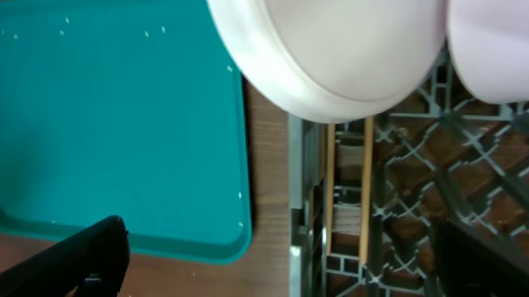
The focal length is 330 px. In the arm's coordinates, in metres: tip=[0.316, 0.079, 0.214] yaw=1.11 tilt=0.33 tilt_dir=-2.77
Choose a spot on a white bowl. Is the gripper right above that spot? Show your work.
White bowl: pixel (527, 6)
Going straight down, the gripper lands at: (341, 107)
Offset right in the picture ≈ 0.094 m
Offset up in the picture ≈ 0.074 m
Picture right, in the arm's axes = (cos(yaw), sin(yaw)) = (cos(1.11), sin(1.11)) = (0.445, 0.896)
Picture up, in the arm's axes = (-sin(yaw), cos(yaw)) = (-0.896, 0.445)
Move = offset right × picture right + offset up × picture up = 0.094 × (0.445, 0.896) + 0.074 × (-0.896, 0.445) = (-0.024, 0.117) m
Goal = tip + move = (0.316, 0.079) + (-0.024, 0.117) = (0.292, 0.196) m
Length of the move = √((-0.024)² + 0.117²) = 0.119 m
Lined up (within 0.02 m)? 0.119 ≥ 0.02, so no
